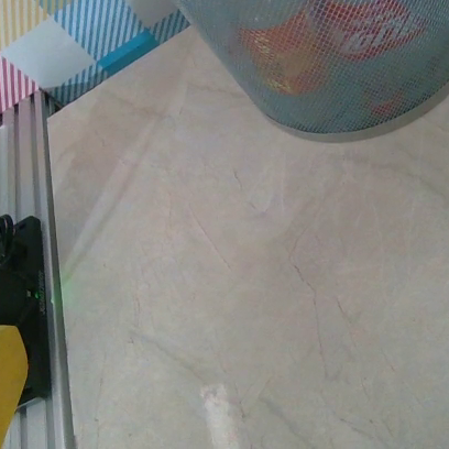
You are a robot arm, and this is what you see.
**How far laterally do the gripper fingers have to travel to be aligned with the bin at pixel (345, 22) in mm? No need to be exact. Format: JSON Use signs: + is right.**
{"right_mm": 62}

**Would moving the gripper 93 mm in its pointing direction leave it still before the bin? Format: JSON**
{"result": true}

